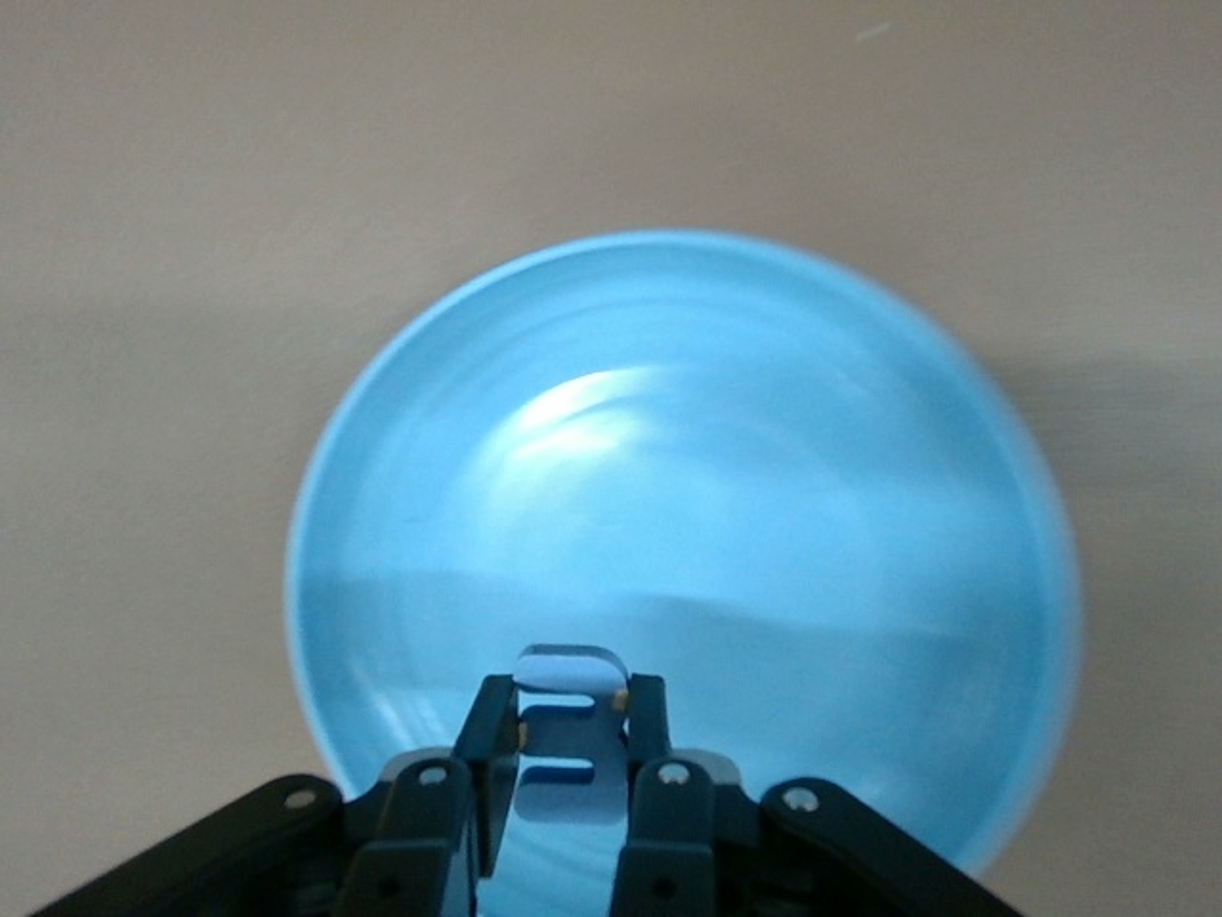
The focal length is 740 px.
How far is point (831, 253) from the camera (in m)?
0.197
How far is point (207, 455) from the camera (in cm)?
22.7
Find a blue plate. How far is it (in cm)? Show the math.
Location: (694, 453)
Endpoints: (304, 486), (1076, 579)
Span in pixels = √((1076 - 304)² + (579 - 486)²) = 778 px
True span ≈ 21.0 cm
Distance from the camera = focal length × true span / span in pixels = 740 × 21.0 / 778 = 20.0 cm
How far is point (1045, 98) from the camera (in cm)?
18.6
